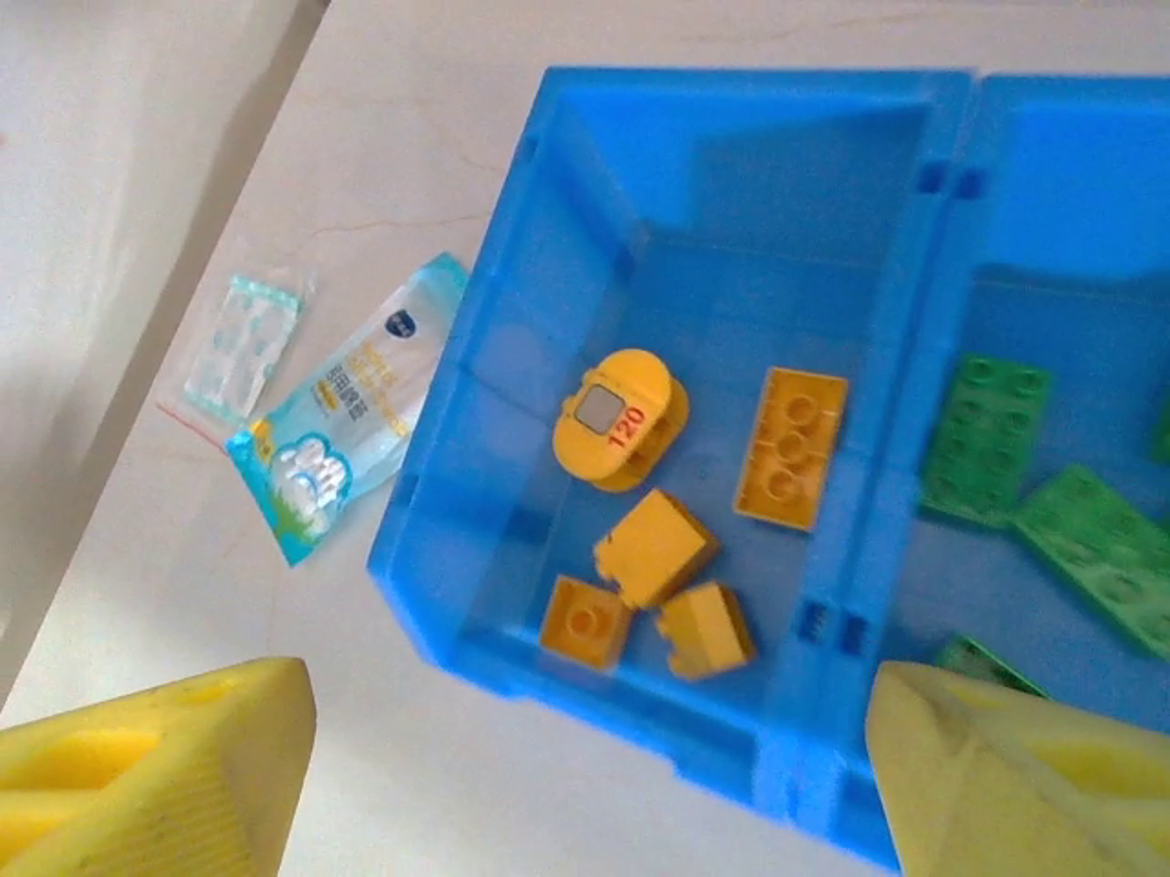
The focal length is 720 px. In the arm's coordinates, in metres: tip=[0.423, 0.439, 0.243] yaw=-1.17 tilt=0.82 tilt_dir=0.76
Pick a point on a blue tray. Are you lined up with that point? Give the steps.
Blue tray: at (457, 496)
Going straight down, the gripper lands at: (780, 668)
Gap right in the image ≈ -0.105 m
Gap up in the image ≈ 0.062 m
Image right, in the arm's axes = (cos(yaw), sin(yaw)) = (cos(-1.17), sin(-1.17)) = (0.390, -0.921)
Image up, in the arm's axes = (-sin(yaw), cos(yaw)) = (0.921, 0.390)
Move = gap right · image right + gap up · image up = -0.105 · (0.390, -0.921) + 0.062 · (0.921, 0.390) = (0.016, 0.121) m
New position = tip + move = (0.423, 0.439) + (0.016, 0.121) = (0.439, 0.560) m
Distance to move = √(0.016² + 0.121²) = 0.122 m
Lined up (within 0.02 m)? 0.122 ≥ 0.02, so no
